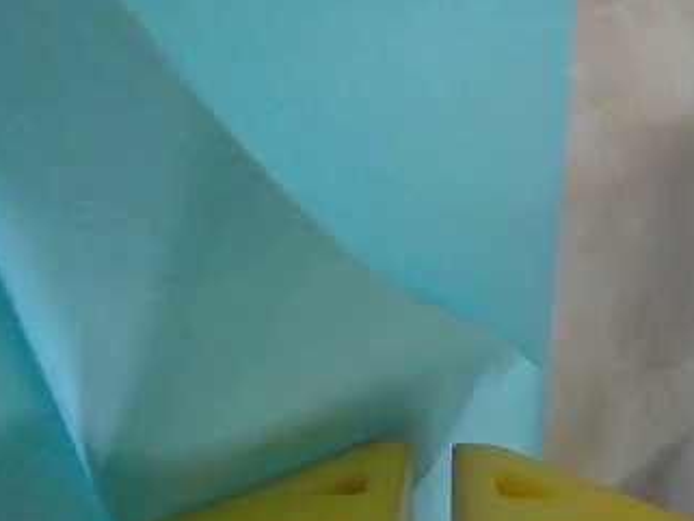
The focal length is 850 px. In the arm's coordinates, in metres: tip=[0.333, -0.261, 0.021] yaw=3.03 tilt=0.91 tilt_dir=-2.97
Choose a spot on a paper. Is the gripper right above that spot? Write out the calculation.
Paper: pixel (331, 59)
Going straight down, the gripper lands at: (413, 475)
Error right in the picture ≈ -0.008 m
Error up in the picture ≈ 0.046 m
Picture right, in the arm's axes = (cos(yaw), sin(yaw)) = (cos(3.03), sin(3.03)) = (-0.994, 0.111)
Picture up, in the arm's axes = (-sin(yaw), cos(yaw)) = (-0.111, -0.994)
Move = error right * picture right + error up * picture up = -0.008 * (-0.994, 0.111) + 0.046 * (-0.111, -0.994) = (0.003, -0.047) m
Goal = tip + move = (0.333, -0.261) + (0.003, -0.047) = (0.336, -0.308) m
Distance to move = sqrt(0.003^2 + (-0.047)^2) = 0.047 m
Lined up (within 0.02 m)? 0.047 >= 0.02, so no
